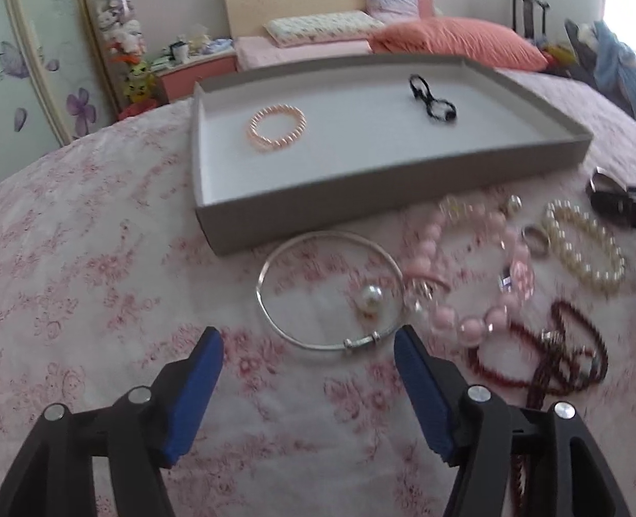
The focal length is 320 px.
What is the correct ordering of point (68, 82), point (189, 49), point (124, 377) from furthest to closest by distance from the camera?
1. point (189, 49)
2. point (68, 82)
3. point (124, 377)

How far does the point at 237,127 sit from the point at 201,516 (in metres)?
0.273

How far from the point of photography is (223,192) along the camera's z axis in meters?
0.197

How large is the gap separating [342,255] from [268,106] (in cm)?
19.2

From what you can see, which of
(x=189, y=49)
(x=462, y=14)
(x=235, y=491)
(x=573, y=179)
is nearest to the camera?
(x=235, y=491)

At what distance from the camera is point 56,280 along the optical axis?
0.159 m

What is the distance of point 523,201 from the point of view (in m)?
0.184

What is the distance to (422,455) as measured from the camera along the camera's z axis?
9.9cm

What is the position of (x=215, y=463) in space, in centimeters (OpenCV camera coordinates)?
(-3.9, 8.0, 10.0)

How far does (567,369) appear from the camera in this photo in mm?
110

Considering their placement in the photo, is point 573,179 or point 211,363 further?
point 573,179

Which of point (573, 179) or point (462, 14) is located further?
point (462, 14)

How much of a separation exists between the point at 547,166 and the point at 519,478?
218 mm

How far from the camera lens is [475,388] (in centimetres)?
7.4

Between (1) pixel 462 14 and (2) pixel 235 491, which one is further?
(1) pixel 462 14

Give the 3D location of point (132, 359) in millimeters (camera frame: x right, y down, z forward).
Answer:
(-88, 49, 127)

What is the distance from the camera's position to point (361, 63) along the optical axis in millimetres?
298

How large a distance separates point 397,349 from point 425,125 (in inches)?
8.26

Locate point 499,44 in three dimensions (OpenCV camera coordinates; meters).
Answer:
(0.762, -0.886, 0.933)

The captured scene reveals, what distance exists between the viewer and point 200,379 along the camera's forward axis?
9.0cm

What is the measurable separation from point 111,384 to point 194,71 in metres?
1.862

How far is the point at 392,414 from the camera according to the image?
0.111 metres

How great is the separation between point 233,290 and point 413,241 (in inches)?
3.83
